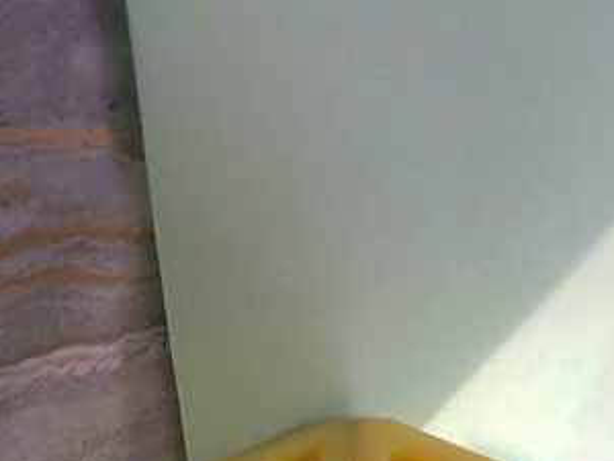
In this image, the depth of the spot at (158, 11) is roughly 6.3 cm.
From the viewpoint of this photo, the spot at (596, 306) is 10.9 cm away.
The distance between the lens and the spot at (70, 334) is 6.9 cm.
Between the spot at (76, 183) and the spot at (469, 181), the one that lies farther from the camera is the spot at (469, 181).
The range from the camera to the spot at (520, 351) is 10.4 cm.
